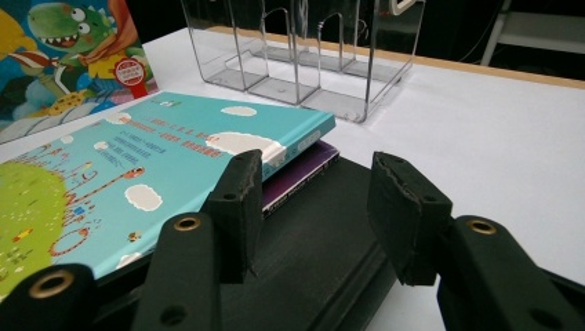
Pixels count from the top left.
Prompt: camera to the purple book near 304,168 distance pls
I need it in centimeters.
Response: 19 cm.

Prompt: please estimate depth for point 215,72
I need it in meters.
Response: 0.40 m.

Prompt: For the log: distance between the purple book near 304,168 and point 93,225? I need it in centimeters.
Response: 12 cm.

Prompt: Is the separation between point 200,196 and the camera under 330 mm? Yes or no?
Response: Yes.

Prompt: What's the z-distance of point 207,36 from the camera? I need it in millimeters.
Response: 368 mm.

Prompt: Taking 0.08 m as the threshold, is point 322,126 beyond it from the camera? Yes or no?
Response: Yes.

